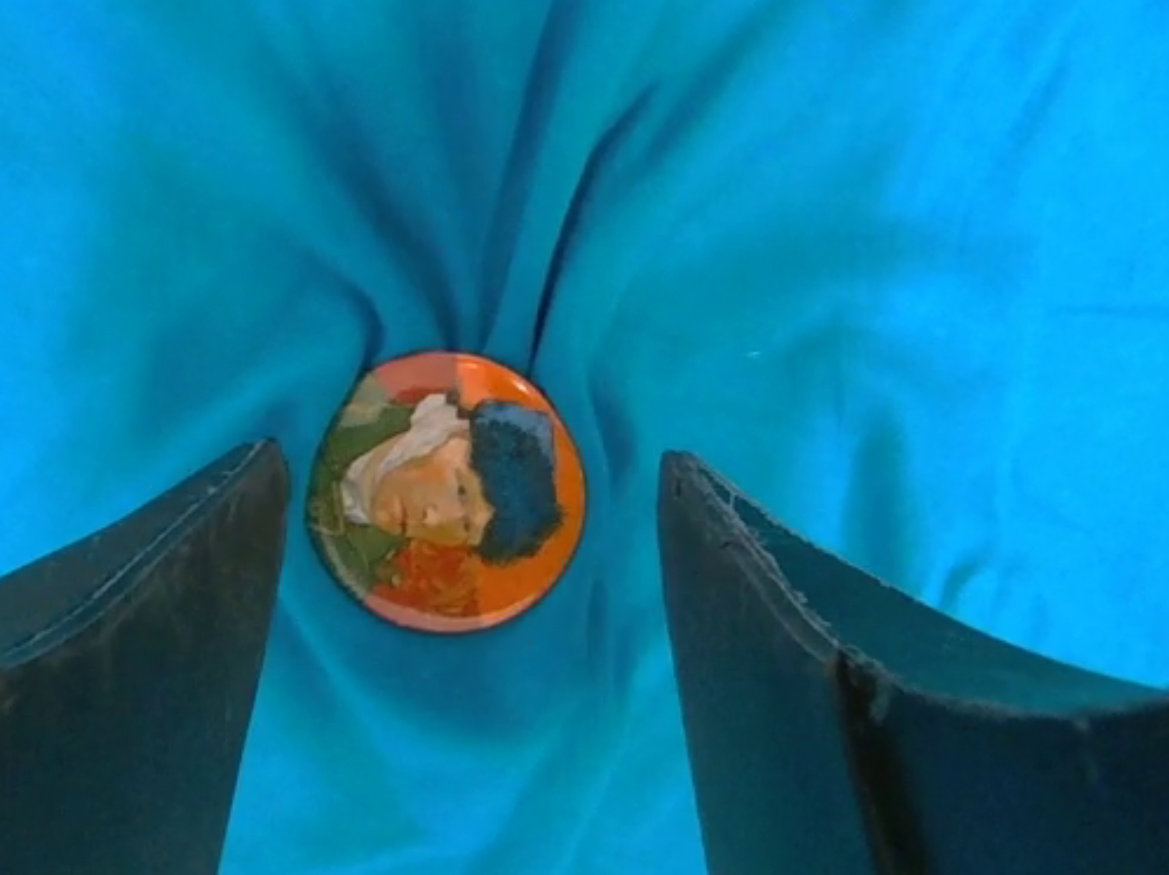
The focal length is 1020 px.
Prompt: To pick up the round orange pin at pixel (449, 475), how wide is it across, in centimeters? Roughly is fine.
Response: 4 cm

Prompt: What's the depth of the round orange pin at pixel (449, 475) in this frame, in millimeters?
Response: 157 mm

